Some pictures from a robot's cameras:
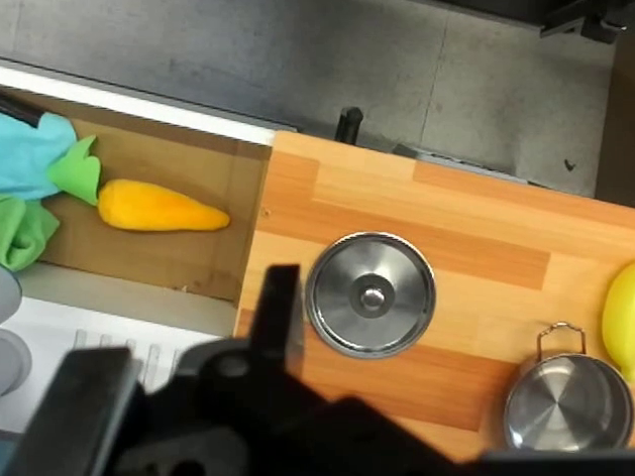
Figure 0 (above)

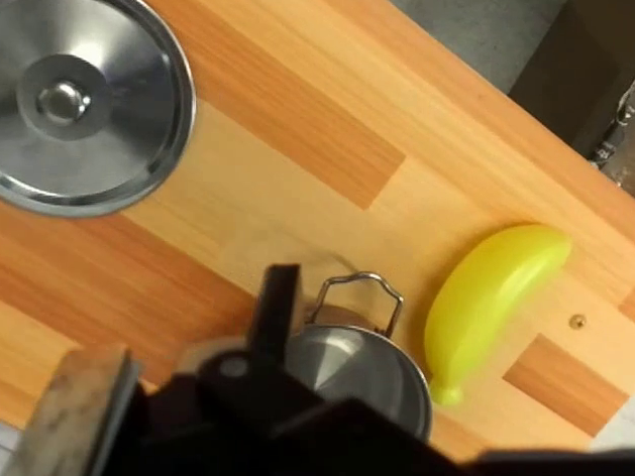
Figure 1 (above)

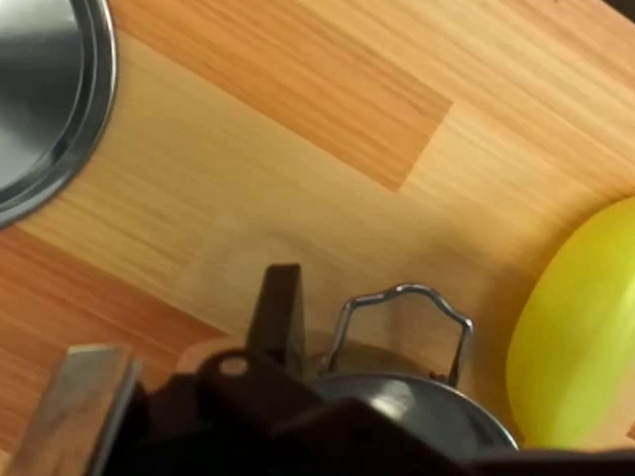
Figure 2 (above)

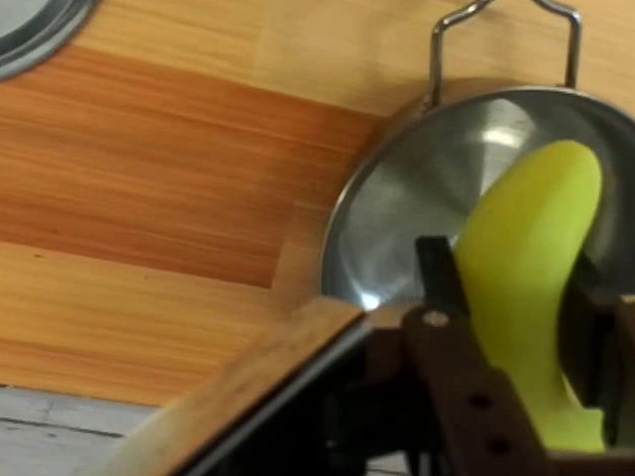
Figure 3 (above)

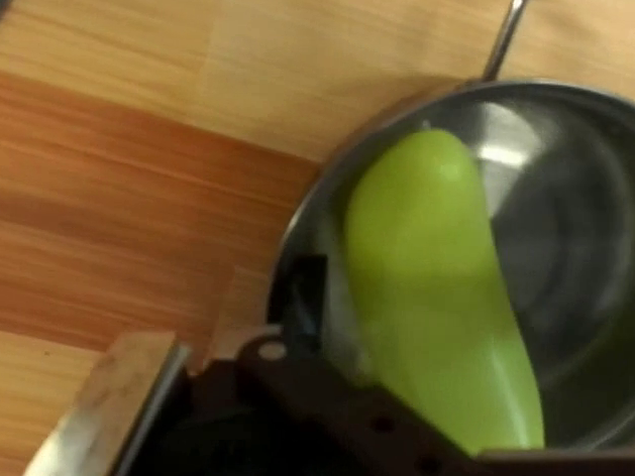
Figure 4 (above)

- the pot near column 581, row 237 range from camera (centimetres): 17
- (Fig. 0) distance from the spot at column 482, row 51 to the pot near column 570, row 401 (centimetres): 69
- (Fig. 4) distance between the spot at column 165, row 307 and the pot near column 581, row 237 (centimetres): 10
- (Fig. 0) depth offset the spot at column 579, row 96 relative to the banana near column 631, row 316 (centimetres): 59
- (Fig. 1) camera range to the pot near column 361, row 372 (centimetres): 34
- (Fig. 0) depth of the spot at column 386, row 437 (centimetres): 9
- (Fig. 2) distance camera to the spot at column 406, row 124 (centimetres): 21
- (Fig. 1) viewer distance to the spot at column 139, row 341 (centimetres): 34
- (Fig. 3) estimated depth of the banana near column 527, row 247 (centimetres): 15
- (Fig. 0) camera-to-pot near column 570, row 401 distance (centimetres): 60
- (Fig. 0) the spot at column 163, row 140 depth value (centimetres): 66
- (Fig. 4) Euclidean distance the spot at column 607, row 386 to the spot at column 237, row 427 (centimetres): 10
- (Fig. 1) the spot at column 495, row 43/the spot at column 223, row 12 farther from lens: spot at column 495, row 43
